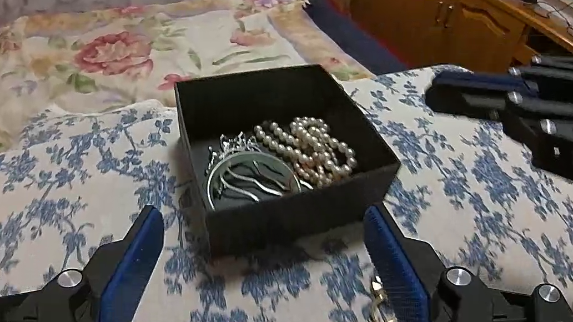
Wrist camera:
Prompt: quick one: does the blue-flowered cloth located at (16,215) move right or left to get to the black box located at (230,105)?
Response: right

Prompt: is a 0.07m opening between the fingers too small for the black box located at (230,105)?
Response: yes

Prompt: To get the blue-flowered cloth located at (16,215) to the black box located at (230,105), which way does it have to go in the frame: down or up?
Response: up

